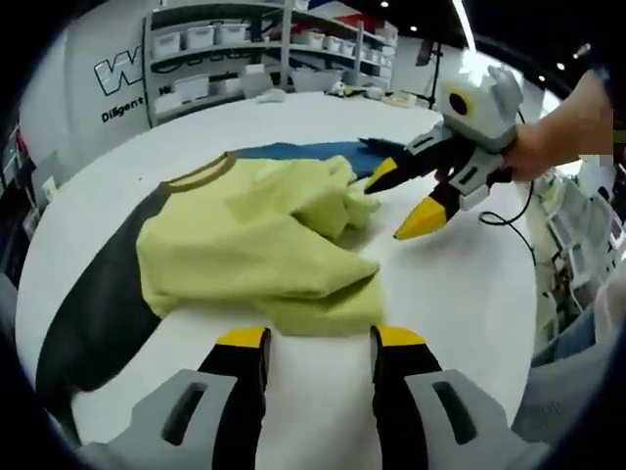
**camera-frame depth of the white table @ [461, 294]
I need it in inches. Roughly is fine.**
about 6 in

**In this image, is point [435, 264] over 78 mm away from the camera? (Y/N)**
Y

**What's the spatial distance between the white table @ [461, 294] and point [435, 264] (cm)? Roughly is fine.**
about 4 cm

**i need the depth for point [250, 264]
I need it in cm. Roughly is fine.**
about 12 cm

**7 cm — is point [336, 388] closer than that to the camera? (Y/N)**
N

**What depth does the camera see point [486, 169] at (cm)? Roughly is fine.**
about 13 cm

